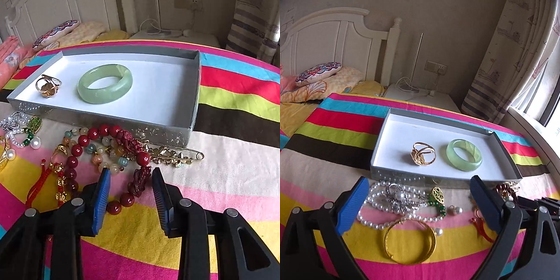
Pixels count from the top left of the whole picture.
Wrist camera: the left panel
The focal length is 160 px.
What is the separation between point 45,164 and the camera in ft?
0.48

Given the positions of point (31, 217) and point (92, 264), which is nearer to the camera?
point (31, 217)

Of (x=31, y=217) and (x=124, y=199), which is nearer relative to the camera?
(x=31, y=217)

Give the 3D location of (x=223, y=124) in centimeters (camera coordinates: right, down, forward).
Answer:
(9.3, -1.6, 15.6)

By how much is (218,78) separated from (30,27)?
1745 mm

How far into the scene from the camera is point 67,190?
0.13 meters

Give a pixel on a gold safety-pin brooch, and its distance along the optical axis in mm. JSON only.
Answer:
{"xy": [174, 157], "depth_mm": 138}

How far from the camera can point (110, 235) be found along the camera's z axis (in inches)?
4.10

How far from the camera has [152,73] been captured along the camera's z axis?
22.1cm

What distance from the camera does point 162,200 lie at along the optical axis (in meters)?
0.08

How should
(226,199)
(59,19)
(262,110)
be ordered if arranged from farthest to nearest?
(59,19), (262,110), (226,199)

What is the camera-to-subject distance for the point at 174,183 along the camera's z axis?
12.6 cm

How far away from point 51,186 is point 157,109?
142 mm

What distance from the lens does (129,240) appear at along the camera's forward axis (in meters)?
0.10

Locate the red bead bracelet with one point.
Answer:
(89, 149)

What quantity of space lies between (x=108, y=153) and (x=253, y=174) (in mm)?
144

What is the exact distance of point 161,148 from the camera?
14.5 centimetres

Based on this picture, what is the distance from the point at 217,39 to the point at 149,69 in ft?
2.91

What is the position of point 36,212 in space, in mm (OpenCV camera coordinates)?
(-53, 38, 62)
